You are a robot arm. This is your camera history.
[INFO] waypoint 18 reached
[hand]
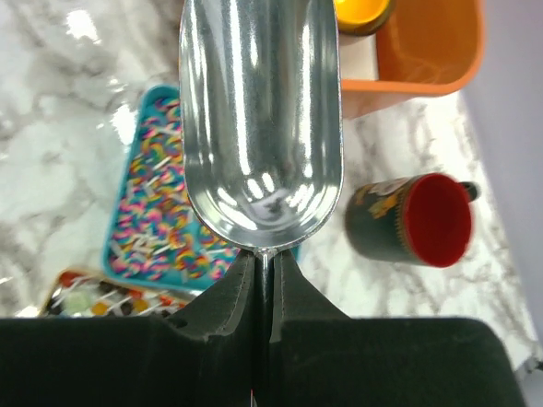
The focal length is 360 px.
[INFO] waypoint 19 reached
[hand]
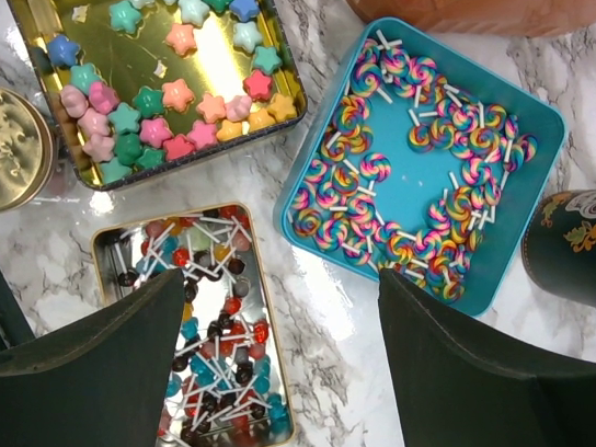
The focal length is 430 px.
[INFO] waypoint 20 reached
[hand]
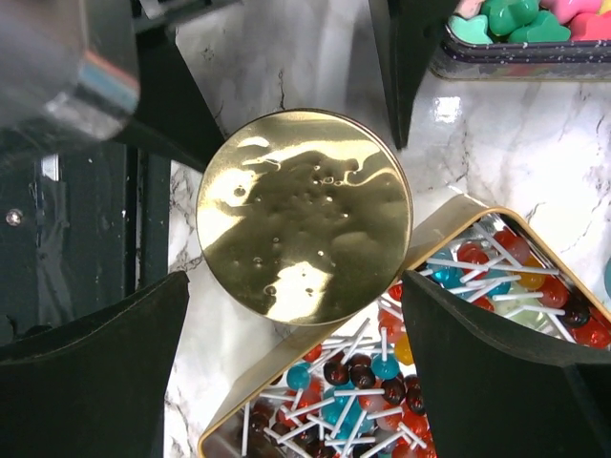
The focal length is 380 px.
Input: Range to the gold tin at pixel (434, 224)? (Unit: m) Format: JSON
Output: {"result_m": 0.174}
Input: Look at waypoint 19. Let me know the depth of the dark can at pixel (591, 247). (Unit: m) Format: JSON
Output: {"result_m": 0.322}
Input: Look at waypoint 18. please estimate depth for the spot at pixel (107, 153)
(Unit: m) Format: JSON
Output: {"result_m": 0.367}
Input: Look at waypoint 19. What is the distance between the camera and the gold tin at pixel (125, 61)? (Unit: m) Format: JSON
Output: {"result_m": 0.335}
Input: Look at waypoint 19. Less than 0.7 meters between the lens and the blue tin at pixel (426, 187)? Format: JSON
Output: {"result": true}
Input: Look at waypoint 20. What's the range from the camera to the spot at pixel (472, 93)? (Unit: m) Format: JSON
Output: {"result_m": 0.179}
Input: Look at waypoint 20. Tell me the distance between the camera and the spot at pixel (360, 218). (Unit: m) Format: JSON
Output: {"result_m": 0.134}
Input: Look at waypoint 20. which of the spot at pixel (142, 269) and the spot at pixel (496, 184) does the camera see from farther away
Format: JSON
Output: {"result": "spot at pixel (142, 269)"}
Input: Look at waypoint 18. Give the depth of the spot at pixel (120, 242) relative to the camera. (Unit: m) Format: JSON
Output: {"result_m": 0.347}
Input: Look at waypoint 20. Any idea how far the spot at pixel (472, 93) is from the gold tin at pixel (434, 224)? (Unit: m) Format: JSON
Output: {"result_m": 0.067}
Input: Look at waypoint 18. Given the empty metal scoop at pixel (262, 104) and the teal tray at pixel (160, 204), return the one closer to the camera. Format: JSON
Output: {"result": "empty metal scoop"}
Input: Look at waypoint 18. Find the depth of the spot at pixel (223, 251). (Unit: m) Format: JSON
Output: {"result_m": 0.395}
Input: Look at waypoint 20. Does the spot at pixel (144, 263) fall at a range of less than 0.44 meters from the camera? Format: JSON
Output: {"result": true}
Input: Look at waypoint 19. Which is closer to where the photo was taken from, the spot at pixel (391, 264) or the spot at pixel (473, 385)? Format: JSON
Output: {"result": "spot at pixel (473, 385)"}
